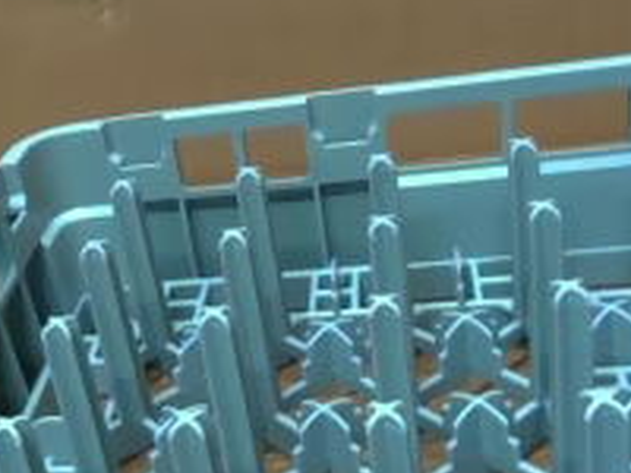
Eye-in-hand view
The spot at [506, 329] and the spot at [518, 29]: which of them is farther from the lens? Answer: the spot at [518, 29]
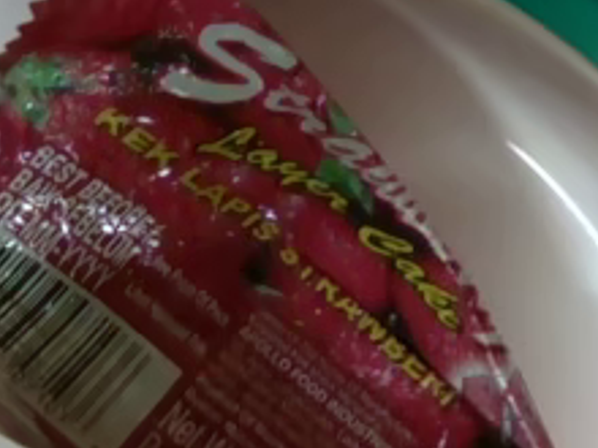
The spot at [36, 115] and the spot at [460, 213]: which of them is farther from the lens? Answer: the spot at [460, 213]
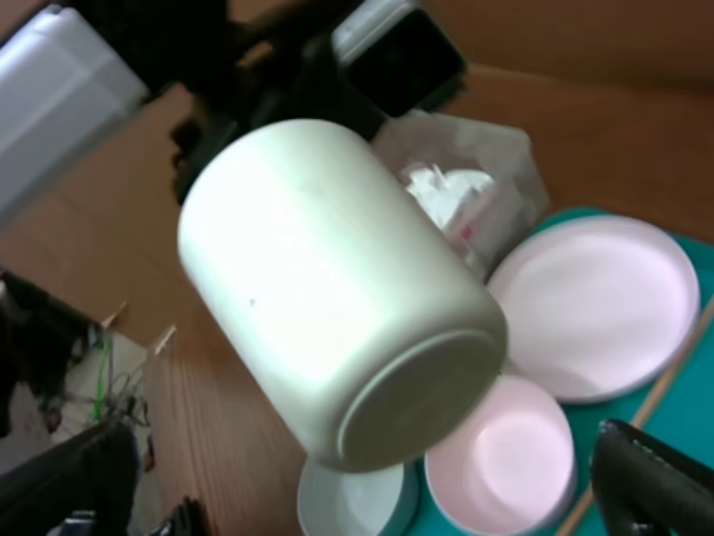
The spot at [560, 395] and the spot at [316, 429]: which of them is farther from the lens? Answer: the spot at [560, 395]
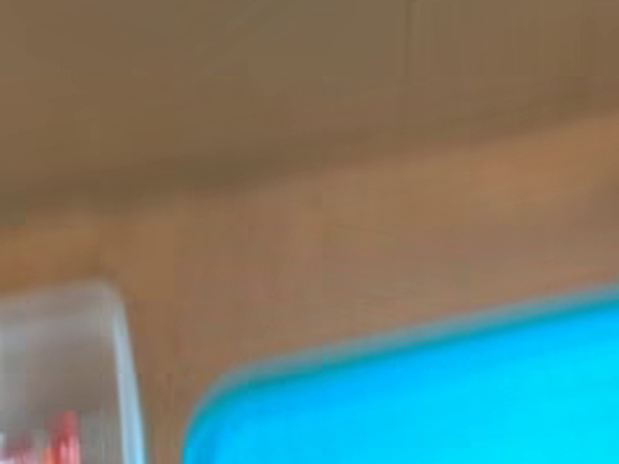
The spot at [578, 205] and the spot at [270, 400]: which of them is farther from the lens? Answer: the spot at [578, 205]
